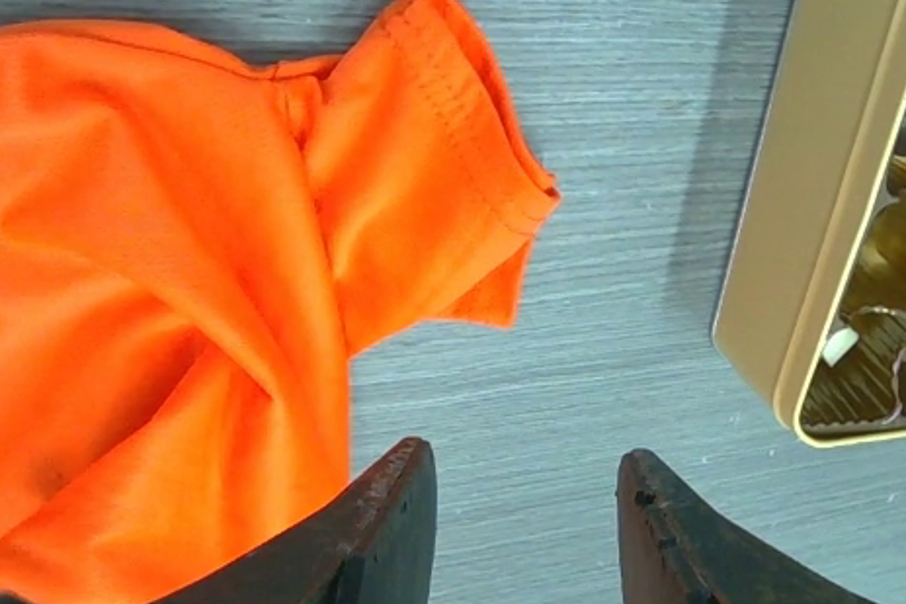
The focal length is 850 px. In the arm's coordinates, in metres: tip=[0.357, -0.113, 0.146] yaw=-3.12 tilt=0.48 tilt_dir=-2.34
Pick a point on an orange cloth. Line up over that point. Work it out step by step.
Orange cloth: pixel (73, 235)
Spot straight below the gripper: (396, 231)
Error right in the picture ≈ -0.080 m
Error up in the picture ≈ 0.011 m
Picture right, in the arm's axes = (cos(yaw), sin(yaw)) = (cos(-3.12), sin(-3.12)) = (-1.000, -0.022)
Picture up, in the arm's axes = (-sin(yaw), cos(yaw)) = (0.022, -1.000)
Move = error right · picture right + error up · picture up = -0.080 · (-1.000, -0.022) + 0.011 · (0.022, -1.000) = (0.080, -0.009) m
Target = tip + move = (0.357, -0.113) + (0.080, -0.009) = (0.437, -0.122) m
Length of the move = √(0.080² + (-0.009)²) = 0.081 m
Lined up before moving (within 0.02 m)? 0.081 ≥ 0.02, so no
